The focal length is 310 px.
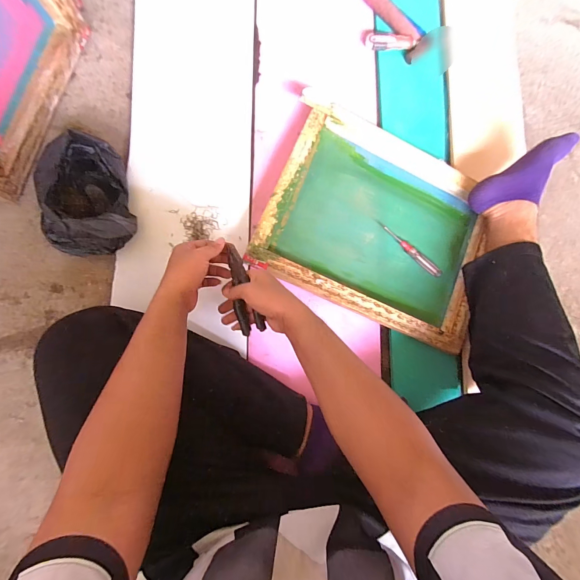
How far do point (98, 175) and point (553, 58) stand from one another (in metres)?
1.072

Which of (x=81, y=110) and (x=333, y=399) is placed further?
(x=81, y=110)

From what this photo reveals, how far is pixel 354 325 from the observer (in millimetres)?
622

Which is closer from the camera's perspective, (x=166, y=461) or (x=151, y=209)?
(x=166, y=461)

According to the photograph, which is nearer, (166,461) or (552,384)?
(166,461)

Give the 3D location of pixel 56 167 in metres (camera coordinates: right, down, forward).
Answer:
(-0.366, -0.192, 0.487)

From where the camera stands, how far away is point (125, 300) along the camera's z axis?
22.50 inches

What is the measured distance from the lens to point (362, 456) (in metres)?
0.354

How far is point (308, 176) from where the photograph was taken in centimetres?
64.4

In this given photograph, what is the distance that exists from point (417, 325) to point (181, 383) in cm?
44.6

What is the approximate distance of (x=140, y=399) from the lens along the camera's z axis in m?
0.361

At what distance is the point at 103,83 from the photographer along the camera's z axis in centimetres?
60.0

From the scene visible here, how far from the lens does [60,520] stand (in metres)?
0.270

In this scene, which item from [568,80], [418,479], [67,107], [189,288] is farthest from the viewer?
[568,80]

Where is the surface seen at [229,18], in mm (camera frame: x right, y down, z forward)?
(-125, -559, 642)

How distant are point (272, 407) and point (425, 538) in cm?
32.2

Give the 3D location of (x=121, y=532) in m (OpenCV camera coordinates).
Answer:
(-0.151, 0.217, 0.279)

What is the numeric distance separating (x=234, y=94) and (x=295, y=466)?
0.711 meters

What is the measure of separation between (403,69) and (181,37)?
1.589 feet

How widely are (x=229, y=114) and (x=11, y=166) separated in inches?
15.47

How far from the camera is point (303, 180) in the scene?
2.108ft

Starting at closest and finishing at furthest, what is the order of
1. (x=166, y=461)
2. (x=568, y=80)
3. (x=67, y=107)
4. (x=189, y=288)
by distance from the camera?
(x=166, y=461)
(x=189, y=288)
(x=67, y=107)
(x=568, y=80)

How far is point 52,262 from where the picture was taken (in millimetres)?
564
